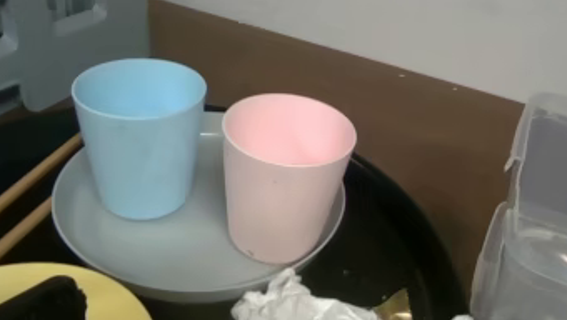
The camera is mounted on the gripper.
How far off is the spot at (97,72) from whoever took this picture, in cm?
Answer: Around 34.6 centimetres.
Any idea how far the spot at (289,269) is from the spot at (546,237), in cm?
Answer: Around 19.8 centimetres.
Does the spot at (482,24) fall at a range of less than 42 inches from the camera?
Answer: Yes.
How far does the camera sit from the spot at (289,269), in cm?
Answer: Around 31.3 centimetres.
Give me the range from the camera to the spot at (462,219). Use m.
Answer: Around 0.406 metres.
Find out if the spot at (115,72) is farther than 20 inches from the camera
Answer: No.
